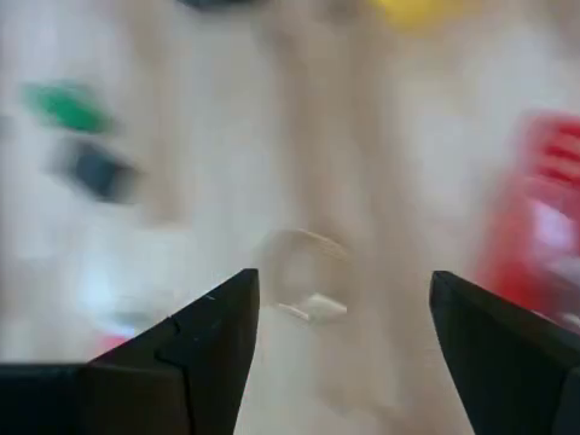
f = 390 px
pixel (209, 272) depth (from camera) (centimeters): 29.8
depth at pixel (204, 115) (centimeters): 31.8
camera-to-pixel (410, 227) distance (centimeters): 24.6
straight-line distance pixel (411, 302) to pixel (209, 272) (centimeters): 14.7
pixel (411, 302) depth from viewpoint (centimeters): 24.0
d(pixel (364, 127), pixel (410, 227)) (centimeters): 7.5
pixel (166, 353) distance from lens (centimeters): 6.3
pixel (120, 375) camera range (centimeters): 4.4
